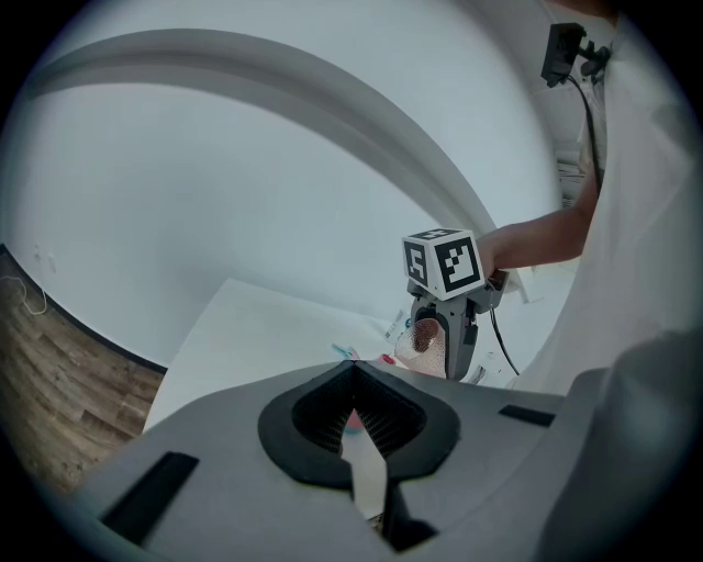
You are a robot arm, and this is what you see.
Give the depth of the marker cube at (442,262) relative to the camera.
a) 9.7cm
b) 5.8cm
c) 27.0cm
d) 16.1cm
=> d)
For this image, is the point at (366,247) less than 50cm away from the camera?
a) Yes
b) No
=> b)
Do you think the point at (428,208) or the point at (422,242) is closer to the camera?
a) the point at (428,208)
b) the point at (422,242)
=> b)
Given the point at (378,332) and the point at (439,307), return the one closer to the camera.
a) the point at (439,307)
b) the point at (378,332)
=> a)
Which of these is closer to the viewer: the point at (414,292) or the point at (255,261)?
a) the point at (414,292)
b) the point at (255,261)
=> a)
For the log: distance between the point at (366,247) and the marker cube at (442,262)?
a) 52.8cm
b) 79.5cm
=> a)
